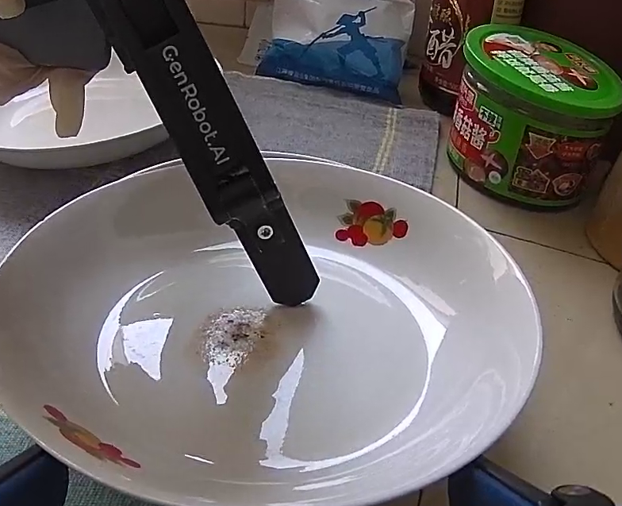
Along the viewing direction, how far away is the point at (360, 388)?
0.159 m

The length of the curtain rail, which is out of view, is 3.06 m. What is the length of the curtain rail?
The length of the curtain rail is 3.06 m.

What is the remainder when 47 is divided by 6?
The remainder is 5.

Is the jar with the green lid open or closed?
The jar with the green lid is closed.

Looking at this photo, what's the depth of point (242, 4)?
0.531 m

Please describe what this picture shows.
A black gripper arm touches a white dish decorated with fruit designs and holding a small patch of residue, while another white dish, a grey cloth, a blue and white packet, a bottle and a green-lidded jar are visible behind it.

Range to point (457, 454)?
0.121 m

For the log: distance between point (457, 454) and the point at (360, 388)?
0.043 m

